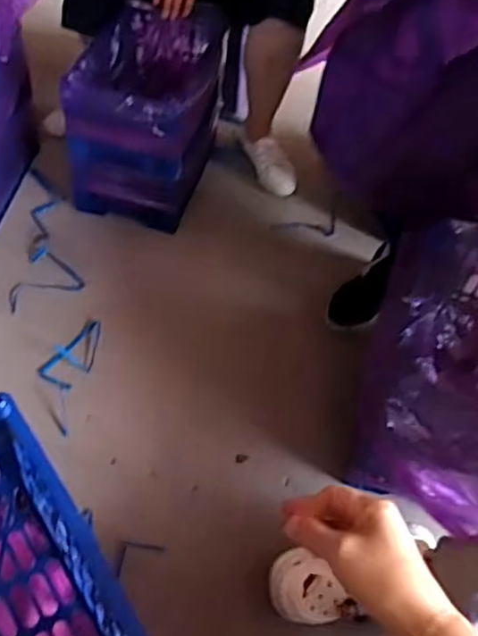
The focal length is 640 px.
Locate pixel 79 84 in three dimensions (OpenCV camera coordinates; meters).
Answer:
(-0.288, -0.418, 1.152)

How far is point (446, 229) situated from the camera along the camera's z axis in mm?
996

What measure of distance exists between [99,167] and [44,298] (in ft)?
0.94

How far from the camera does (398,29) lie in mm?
854

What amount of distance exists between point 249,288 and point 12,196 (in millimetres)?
552

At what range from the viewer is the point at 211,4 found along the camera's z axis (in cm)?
130.7

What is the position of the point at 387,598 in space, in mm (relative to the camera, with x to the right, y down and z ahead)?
(91, 173, 394)

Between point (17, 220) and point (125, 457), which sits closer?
point (125, 457)

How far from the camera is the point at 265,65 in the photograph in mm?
1333

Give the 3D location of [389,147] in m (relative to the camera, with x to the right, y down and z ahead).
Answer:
(0.235, -0.267, 1.036)

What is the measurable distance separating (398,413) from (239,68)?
1.05 meters

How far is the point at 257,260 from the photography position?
4.521 feet

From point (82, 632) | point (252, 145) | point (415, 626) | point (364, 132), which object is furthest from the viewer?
point (252, 145)

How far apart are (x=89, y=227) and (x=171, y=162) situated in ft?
0.81

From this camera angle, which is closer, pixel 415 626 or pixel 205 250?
pixel 415 626

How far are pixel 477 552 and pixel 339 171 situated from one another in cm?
61.9

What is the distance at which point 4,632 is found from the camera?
1.851ft

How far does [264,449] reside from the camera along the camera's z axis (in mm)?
1085

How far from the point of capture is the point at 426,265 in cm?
100.5

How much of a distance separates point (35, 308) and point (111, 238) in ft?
0.76

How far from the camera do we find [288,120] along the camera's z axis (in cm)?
150.5

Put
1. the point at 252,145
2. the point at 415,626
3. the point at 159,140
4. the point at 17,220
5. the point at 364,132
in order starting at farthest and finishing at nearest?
the point at 252,145, the point at 17,220, the point at 159,140, the point at 364,132, the point at 415,626

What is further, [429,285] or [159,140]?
[159,140]
